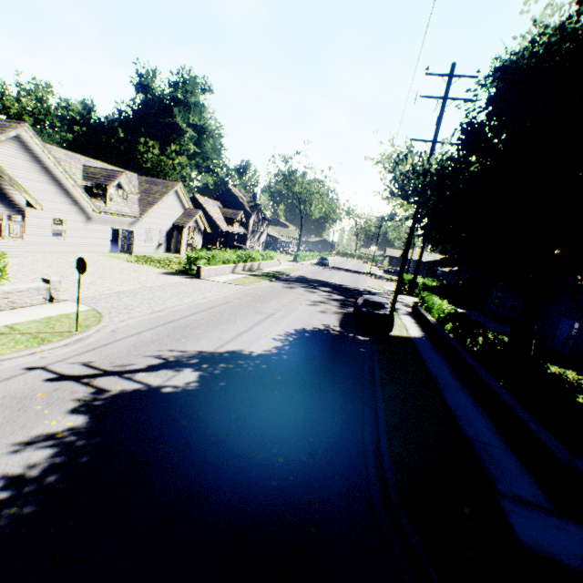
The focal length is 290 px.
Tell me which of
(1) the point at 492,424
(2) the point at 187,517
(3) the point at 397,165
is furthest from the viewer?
(3) the point at 397,165

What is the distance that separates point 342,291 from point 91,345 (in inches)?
890

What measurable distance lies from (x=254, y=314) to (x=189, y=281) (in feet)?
24.7

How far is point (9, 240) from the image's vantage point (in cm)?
1705

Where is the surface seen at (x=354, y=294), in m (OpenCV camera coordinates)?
(5.97, 0.30, 27.47)

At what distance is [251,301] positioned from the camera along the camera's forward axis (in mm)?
17266

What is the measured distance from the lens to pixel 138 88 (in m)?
67.0

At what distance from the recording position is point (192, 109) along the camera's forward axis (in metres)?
66.4

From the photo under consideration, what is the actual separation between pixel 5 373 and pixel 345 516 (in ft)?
25.3

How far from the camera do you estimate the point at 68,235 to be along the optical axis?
2150 cm

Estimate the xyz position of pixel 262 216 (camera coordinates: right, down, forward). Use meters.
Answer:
(-5.63, -14.74, 57.19)

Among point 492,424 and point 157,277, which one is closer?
point 492,424

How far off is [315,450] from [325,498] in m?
1.14

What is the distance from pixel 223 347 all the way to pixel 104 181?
21789mm

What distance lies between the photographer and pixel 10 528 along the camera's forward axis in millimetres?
3578

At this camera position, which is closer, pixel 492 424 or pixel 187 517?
pixel 187 517

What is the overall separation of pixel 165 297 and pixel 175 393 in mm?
8770

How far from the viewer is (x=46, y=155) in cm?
1894

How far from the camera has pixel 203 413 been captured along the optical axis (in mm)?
6434

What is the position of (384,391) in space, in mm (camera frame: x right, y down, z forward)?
(2838, 3032, 8859)

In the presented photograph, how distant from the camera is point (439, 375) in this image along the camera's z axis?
35.9 feet

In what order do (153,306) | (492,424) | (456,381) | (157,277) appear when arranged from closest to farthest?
(492,424) < (456,381) < (153,306) < (157,277)

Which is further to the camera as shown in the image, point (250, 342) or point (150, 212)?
point (150, 212)
